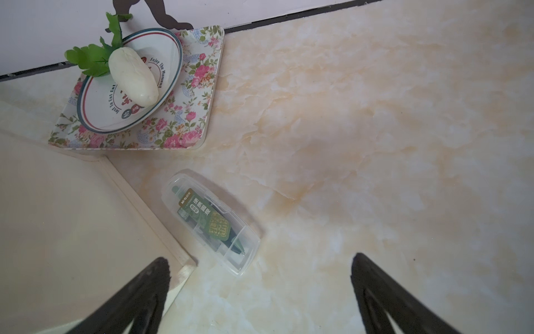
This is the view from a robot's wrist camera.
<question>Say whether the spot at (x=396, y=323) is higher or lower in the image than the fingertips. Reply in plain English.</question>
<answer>The spot at (x=396, y=323) is lower in the image.</answer>
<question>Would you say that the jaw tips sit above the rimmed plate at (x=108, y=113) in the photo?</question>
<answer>No.</answer>
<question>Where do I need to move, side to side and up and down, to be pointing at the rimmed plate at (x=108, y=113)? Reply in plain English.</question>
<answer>258 millimetres left and 14 millimetres up, roughly.</answer>
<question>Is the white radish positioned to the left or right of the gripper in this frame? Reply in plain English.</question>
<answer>Left, no doubt.</answer>
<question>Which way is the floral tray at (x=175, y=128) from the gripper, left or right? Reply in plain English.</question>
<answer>Easy: left.</answer>
